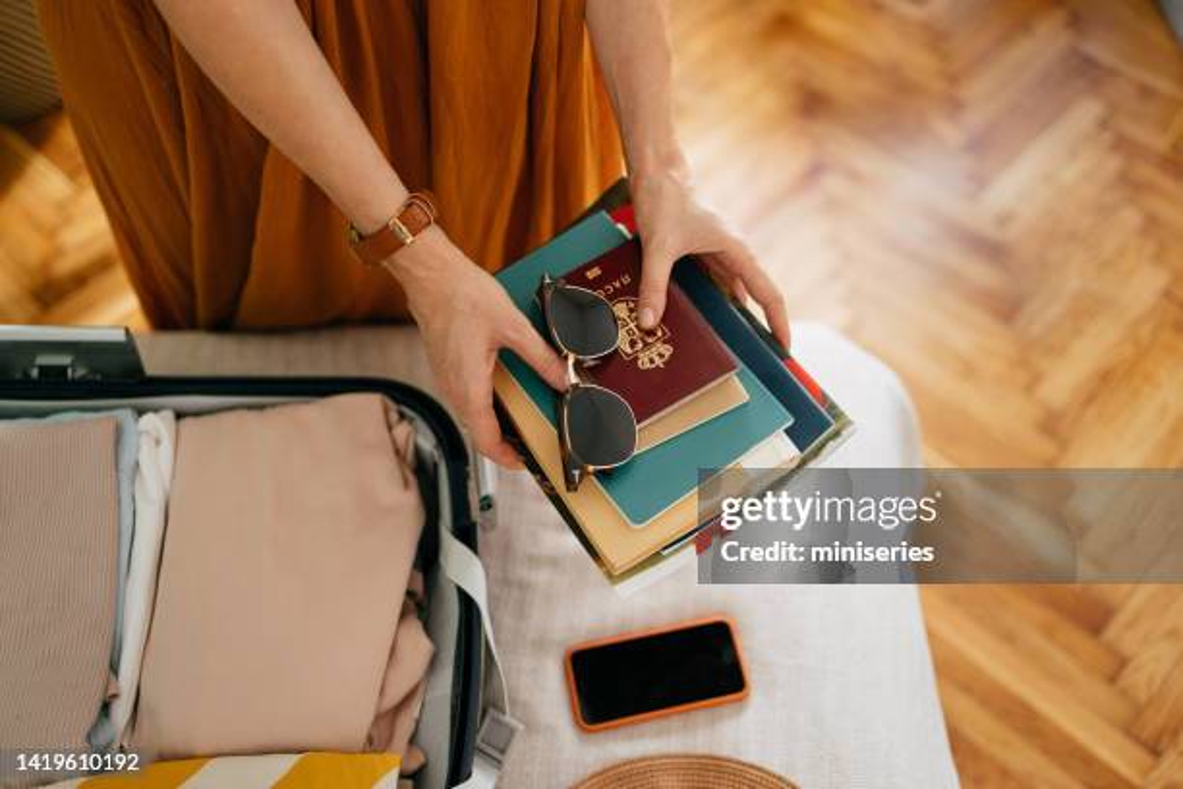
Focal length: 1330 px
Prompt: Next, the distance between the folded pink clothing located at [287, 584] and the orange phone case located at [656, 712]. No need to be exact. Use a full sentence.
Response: Measured in 3D, the distance from the folded pink clothing located at [287, 584] to the orange phone case located at [656, 712] is 337 mm.

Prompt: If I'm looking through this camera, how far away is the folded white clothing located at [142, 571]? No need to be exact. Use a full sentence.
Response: The folded white clothing located at [142, 571] appears at a camera distance of 1035 mm.

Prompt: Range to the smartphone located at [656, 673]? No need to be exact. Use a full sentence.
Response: The smartphone located at [656, 673] appears at a camera distance of 1167 mm.

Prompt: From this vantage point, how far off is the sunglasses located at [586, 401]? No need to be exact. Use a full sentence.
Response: In this image, the depth of the sunglasses located at [586, 401] is roughly 963 mm.

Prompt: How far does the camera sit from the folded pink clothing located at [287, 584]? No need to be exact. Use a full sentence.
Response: The z-distance from the camera to the folded pink clothing located at [287, 584] is 1042 mm.

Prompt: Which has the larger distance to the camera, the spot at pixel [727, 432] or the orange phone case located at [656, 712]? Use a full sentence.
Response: Depth comparison of the spot at pixel [727, 432] and the orange phone case located at [656, 712]: the farther is the orange phone case located at [656, 712].

